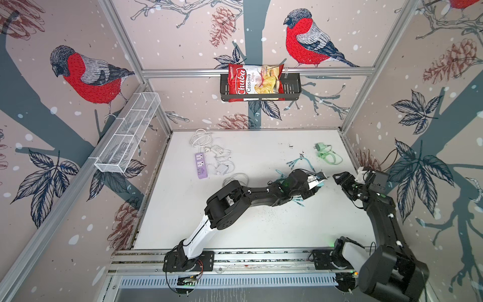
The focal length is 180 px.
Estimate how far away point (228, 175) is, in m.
1.01
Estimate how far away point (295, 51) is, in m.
0.92
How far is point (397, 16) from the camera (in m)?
0.79
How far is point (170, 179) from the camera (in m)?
1.00
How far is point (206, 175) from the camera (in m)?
1.01
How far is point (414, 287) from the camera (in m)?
0.39
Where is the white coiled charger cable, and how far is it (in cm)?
(203, 139), 119.1 cm
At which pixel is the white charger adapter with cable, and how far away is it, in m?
(223, 164), 1.048 m
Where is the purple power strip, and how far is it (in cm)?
(201, 165), 103.0 cm
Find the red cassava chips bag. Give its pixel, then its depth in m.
(243, 79), 0.911 m
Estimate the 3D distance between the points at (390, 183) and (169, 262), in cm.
104.6
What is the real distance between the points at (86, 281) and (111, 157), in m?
0.45
